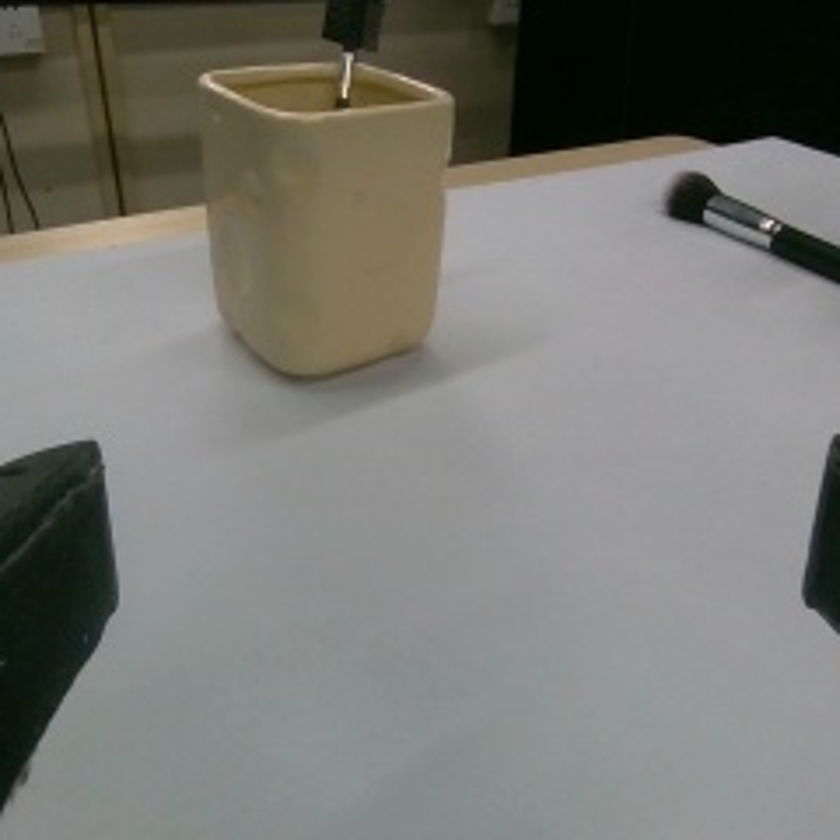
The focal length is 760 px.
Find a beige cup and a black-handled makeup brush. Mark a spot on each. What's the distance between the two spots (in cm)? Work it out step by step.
Beige cup: at (327, 201), depth ≈ 27.0 cm
Black-handled makeup brush: at (701, 204), depth ≈ 49.0 cm
Gap across the image ≈ 23.3 cm
Depth gap = 49.0 - 27.0 = 22.0 cm
Straight-line distance = sqrt(gap across the image^2 + depth gap^2) = sqrt(23.3^2 + 22.0^2) = 32.0 cm
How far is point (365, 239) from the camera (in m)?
0.289
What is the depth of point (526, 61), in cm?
140.8
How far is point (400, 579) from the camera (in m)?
0.231
